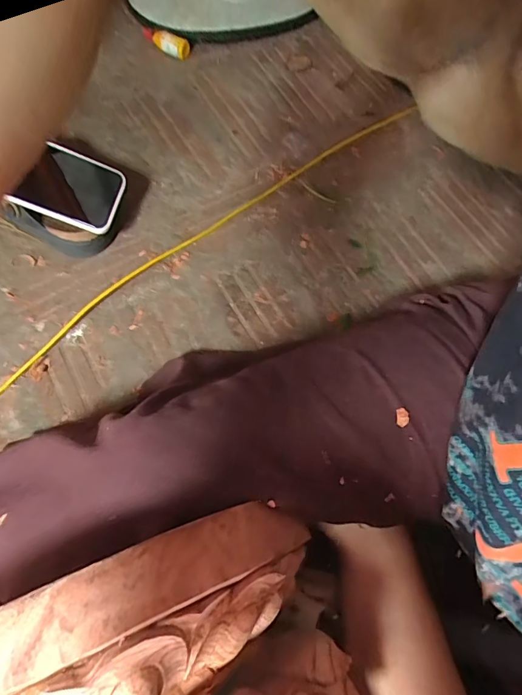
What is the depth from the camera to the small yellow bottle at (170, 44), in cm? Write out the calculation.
Opposite edges: (143, 31), (190, 51)
Real span parallel to the image plane ≈ 8.0 cm
Span in the image = √((190 - 143)² + (51 - 31)²) = 51 px
Focal length ≈ 420 px
Distance = focal length · real span / span in the image = 420 · 8.0 / 51 = 65.9 cm
